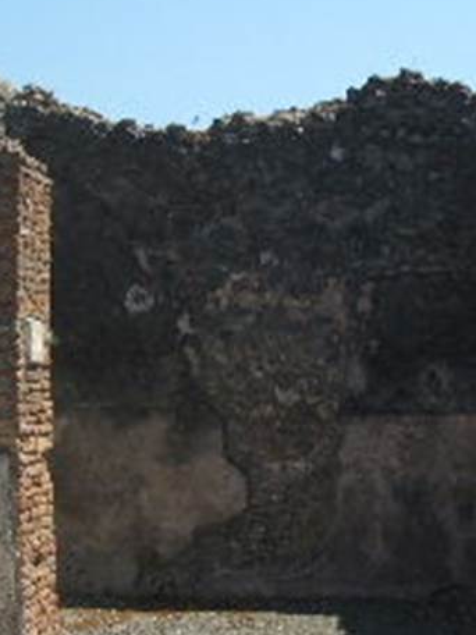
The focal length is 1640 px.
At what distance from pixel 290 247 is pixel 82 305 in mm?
1427

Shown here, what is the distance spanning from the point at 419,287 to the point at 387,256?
289mm

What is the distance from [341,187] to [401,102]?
0.69 m

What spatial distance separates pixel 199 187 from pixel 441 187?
160 cm

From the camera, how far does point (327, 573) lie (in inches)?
416

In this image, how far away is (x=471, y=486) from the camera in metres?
10.5

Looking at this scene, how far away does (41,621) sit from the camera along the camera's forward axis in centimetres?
605

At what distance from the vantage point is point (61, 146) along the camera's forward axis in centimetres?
1103

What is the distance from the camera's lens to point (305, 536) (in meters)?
10.6

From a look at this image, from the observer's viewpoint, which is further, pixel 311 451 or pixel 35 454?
pixel 311 451

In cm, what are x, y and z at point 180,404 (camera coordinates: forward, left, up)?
(1078, 38, -57)

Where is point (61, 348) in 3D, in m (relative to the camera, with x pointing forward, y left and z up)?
(10.87, 1.16, -0.21)

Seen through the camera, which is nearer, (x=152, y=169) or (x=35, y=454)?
(x=35, y=454)

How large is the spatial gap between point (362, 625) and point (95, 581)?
216 centimetres

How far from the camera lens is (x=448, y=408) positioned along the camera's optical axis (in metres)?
10.5

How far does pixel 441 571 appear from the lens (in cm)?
1048

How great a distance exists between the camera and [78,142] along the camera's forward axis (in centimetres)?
1103

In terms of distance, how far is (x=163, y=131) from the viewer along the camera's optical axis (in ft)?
36.0

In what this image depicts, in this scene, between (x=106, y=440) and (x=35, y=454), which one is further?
(x=106, y=440)

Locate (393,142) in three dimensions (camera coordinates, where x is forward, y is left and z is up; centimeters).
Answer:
(1081, -102, 115)

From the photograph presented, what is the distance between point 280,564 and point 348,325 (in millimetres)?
1617
